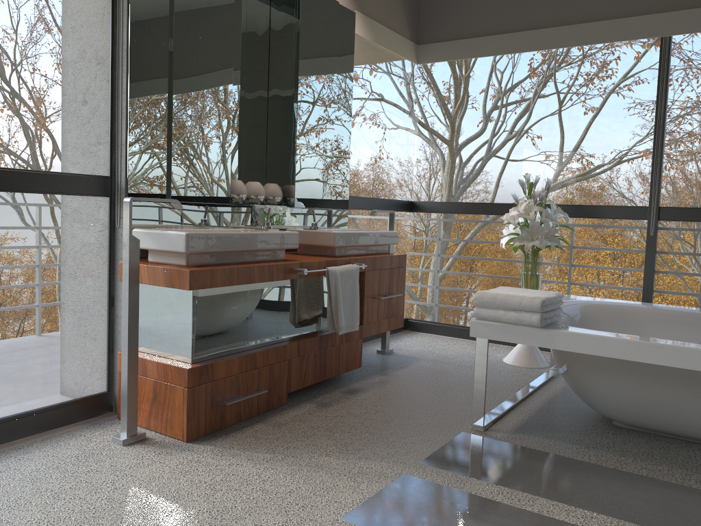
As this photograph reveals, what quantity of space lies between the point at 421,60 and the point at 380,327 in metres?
2.34

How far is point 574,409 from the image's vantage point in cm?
311

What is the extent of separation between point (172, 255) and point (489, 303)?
1.39 meters

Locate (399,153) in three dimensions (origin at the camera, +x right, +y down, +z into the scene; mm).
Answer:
(580, -1222, 7194)

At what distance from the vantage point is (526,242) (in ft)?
12.8

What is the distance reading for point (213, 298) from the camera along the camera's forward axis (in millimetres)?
2610

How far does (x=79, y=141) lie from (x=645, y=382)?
596 cm

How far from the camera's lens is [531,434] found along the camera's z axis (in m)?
2.72

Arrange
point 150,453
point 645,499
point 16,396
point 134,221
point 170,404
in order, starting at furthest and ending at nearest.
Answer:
point 16,396 → point 134,221 → point 170,404 → point 150,453 → point 645,499

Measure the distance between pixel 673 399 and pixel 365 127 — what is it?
15.1 ft

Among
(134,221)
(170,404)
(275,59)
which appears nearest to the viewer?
(170,404)

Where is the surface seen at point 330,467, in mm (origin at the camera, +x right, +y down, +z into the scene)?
(-76, 793, 2289)

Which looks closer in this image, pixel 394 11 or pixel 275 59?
pixel 275 59

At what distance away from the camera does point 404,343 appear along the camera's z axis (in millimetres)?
4569

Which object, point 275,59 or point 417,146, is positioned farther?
point 417,146

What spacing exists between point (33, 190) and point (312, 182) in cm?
173

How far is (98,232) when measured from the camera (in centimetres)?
633

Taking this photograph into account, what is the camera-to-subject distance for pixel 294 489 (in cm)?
210

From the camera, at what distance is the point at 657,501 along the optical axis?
6.91 ft

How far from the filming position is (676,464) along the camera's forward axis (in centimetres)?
244

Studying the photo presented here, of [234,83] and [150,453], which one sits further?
[234,83]

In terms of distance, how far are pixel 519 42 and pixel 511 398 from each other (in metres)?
2.67

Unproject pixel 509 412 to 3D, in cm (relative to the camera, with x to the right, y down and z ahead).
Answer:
(79, 77, 302)
